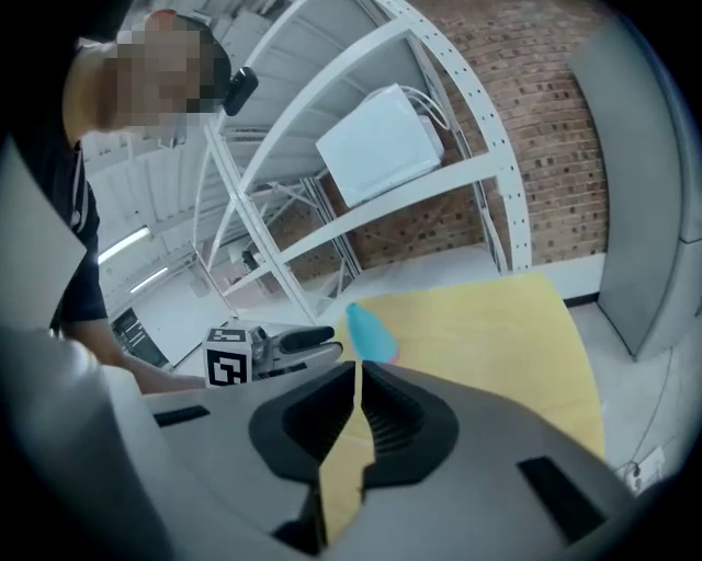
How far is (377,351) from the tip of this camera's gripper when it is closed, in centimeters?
20.4

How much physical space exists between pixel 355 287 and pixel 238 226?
1.118m

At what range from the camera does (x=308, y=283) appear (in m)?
1.702

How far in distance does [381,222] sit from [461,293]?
34.67 inches

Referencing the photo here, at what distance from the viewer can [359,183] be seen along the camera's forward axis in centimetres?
44.4

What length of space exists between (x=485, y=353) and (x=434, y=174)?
0.383 metres

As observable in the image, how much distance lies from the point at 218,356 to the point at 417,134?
563 millimetres

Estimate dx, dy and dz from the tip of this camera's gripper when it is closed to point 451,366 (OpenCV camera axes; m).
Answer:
(0.170, 0.092, 0.134)

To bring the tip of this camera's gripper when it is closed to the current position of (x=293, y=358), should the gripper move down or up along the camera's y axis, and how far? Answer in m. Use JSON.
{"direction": "down", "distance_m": 0.047}

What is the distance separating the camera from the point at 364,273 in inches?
50.88

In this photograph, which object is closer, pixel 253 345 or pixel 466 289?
pixel 253 345

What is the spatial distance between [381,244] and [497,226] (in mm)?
791

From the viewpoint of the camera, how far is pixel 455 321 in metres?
0.320

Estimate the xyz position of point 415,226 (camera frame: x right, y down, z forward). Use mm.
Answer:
(397, -367, 1033)

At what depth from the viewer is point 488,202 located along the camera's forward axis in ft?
2.431

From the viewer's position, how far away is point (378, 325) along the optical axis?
0.302m

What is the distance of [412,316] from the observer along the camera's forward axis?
40.9cm

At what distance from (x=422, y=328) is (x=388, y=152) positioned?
0.446 m

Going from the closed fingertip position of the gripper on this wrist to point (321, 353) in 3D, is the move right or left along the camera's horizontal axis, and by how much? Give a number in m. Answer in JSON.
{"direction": "left", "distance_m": 0.037}

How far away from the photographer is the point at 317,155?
30.42 inches

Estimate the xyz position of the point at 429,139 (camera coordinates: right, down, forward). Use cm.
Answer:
(17.5, -33.6, 30.1)

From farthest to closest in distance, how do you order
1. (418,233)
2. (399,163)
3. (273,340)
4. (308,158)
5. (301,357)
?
(418,233)
(308,158)
(399,163)
(273,340)
(301,357)

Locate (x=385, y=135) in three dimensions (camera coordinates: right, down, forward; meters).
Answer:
(0.077, -0.374, 0.337)

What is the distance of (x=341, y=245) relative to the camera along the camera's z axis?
1305mm

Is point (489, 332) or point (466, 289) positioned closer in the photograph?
point (489, 332)

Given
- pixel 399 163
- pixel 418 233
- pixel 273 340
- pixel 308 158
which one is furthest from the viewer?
pixel 418 233

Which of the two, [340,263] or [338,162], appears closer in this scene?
[338,162]
